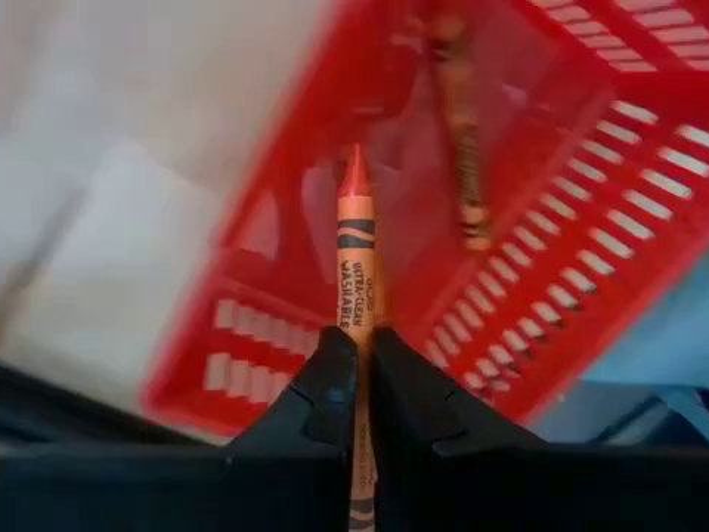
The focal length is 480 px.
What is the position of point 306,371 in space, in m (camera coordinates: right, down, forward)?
(-0.008, 0.018, 0.080)

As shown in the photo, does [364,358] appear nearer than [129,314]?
Yes

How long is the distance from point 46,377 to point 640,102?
233 mm

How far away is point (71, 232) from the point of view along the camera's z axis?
15.4cm

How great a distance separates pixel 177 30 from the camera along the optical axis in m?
0.132

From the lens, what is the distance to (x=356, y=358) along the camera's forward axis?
0.290 ft

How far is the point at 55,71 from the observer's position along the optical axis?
0.426 ft

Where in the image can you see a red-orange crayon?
(352, 243)

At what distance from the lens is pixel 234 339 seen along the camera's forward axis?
0.160m

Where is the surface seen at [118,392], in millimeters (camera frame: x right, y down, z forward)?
(-99, 53, 192)

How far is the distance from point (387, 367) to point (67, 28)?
126mm

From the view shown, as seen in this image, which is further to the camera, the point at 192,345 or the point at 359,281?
the point at 192,345

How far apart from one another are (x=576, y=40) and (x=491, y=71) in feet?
0.083

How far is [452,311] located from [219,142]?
107 millimetres

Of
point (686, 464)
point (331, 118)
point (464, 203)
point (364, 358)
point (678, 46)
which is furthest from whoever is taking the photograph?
point (464, 203)

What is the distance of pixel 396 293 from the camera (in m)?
0.189

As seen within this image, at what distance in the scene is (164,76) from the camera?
0.449ft

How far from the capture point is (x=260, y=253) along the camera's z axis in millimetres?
170
